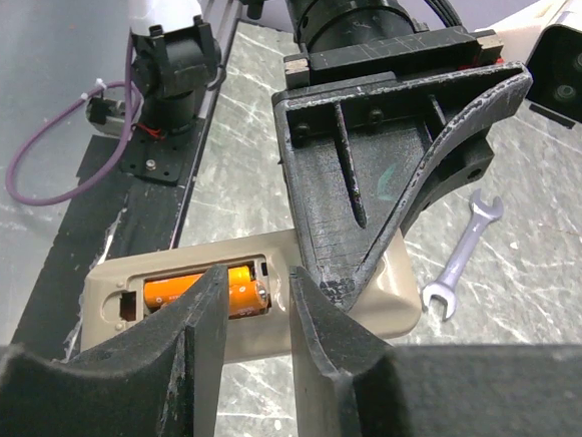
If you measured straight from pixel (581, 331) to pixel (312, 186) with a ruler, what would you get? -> 54.2 cm or so.
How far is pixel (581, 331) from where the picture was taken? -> I'd estimate 55.1 cm.
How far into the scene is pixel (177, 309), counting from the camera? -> Close to 10.2 cm.
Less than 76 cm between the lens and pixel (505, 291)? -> Yes.
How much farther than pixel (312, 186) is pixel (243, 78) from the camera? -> Roughly 47.4 cm farther from the camera.
